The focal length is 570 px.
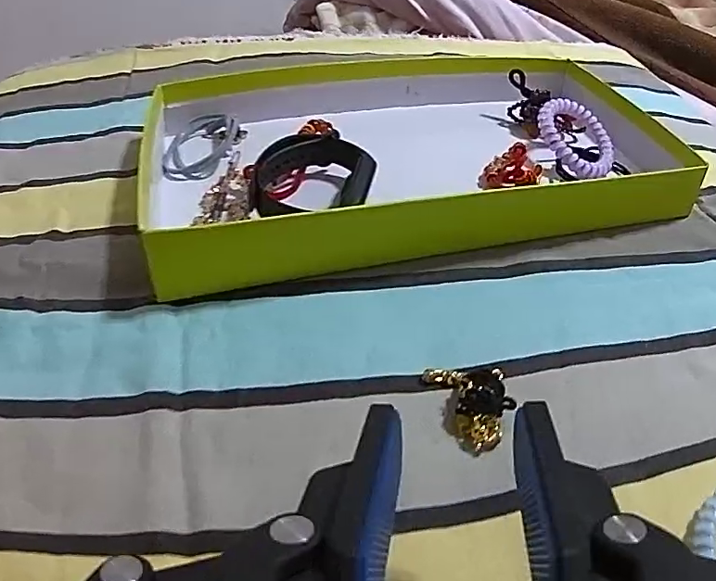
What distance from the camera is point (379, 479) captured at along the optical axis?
9.8 cm

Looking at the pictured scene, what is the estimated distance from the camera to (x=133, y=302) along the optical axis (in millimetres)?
224

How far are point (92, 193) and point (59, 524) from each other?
0.18 metres

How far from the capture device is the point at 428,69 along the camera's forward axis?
34.6 centimetres

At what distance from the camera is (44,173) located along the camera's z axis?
29.8 cm

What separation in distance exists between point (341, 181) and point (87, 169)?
0.15 metres

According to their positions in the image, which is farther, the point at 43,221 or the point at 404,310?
the point at 43,221

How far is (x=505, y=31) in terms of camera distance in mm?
582

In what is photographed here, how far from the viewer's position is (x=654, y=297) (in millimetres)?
232

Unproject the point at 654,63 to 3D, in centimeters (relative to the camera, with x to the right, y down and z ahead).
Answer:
(36.2, -28.7, 60.3)

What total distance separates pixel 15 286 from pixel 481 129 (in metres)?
0.28

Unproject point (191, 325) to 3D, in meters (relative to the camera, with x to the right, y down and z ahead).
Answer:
(-0.065, 0.014, 0.216)

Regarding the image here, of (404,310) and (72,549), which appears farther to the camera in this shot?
(404,310)

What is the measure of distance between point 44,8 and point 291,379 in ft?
3.97

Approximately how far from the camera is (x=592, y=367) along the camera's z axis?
203 millimetres

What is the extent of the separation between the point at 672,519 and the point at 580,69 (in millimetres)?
308

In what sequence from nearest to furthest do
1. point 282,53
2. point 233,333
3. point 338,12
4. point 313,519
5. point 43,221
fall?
point 313,519, point 233,333, point 43,221, point 282,53, point 338,12

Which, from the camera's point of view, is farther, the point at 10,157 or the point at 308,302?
the point at 10,157

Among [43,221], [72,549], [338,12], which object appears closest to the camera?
[72,549]

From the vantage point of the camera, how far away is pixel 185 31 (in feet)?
4.06

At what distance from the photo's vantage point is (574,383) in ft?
0.65

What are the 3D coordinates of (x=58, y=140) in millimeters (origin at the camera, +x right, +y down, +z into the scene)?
(-197, -93, 325)

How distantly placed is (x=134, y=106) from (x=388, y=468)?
1.114ft
